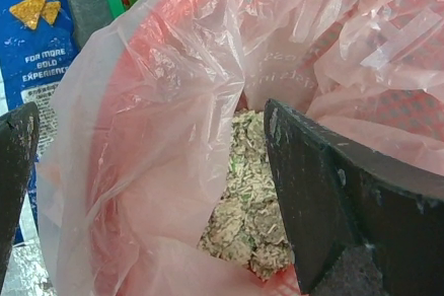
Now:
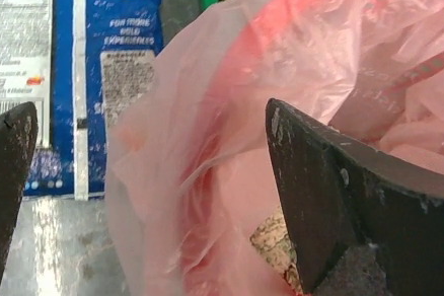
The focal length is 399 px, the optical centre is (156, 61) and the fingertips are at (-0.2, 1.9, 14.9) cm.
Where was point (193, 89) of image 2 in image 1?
[82, 124]
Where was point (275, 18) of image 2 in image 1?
[150, 37]
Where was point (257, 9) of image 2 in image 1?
[132, 31]
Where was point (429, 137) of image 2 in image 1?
[343, 104]
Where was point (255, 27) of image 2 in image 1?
[132, 50]
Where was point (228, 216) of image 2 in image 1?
[139, 241]
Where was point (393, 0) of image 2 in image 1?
out of view
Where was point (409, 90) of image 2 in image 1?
[315, 65]
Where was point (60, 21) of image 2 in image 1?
out of view
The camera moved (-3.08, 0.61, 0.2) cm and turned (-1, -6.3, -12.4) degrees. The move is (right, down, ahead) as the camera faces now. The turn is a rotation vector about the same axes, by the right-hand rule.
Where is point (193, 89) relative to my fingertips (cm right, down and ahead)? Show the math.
Same point in image 1: (82, 124)
Lens distortion: small
With the camera's turn undone = (82, 124) rotated by (1, 6.3, 12.4) degrees = (116, 104)
Disparity in x = 116 - 193 = -77 px
Pixels from centre = 116 - 156 = -40 px
Depth = (focal length * move right - pixels from centre * move ahead) / disparity = (399 * (-3.08) - (-40) * 0.2) / (-77) = (-1228.92 - (-8)) / (-77) = -1220.92 / (-77) = 15.9 cm
Right of the camera = (x - centre x) * depth / focal length = (193 - 156) * 15.9 / 399 = 1.5 cm
Down from the camera = (y - centre y) * depth / focal length = (89 - 61) * 15.9 / 399 = 1.1 cm
From the fingertips = (right, down, depth) - fingertips = (1.5, 1.1, 15.9) - (-0.2, 1.9, 14.9) = (1.7, -0.8, 1.0) cm
Would the fingertips close on that exact spot? maybe
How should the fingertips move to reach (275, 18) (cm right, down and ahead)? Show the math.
Same point in image 1: (150, 37)
Lens distortion: small
With the camera's turn undone = (150, 37) rotated by (1, 6.3, 12.4) degrees = (200, 34)
Disparity in x = 200 - 275 = -75 px
Pixels from centre = 200 - 156 = 44 px
Depth = (focal length * move right - pixels from centre * move ahead) / disparity = (399 * (-3.08) - 44 * 0.2) / (-75) = (-1228.92 - 8.8) / (-75) = -1237.72 / (-75) = 16.5 cm
Right of the camera = (x - centre x) * depth / focal length = (275 - 156) * 16.5 / 399 = 4.9 cm
Down from the camera = (y - centre y) * depth / focal length = (18 - 61) * 16.5 / 399 = -1.8 cm
From the fingertips = (right, down, depth) - fingertips = (4.9, -1.8, 16.5) - (-0.2, 1.9, 14.9) = (5.1, -3.7, 1.6) cm
Would the fingertips close on that exact spot? no
